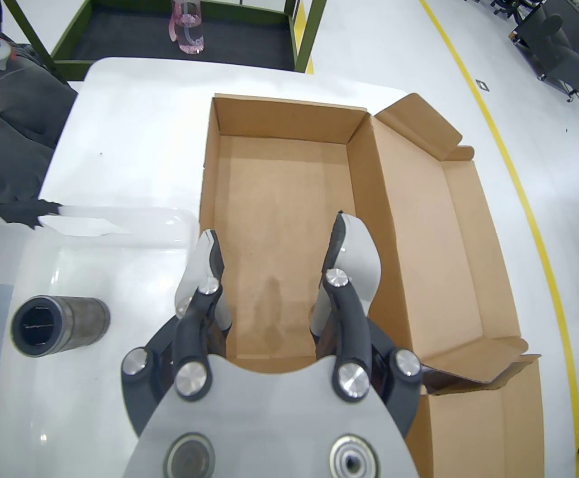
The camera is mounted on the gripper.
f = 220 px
the point at (223, 238) distance from lens:
281 millimeters
the point at (415, 155) distance from lens:
331 millimeters
the point at (316, 40) distance from lens:
1384 millimeters
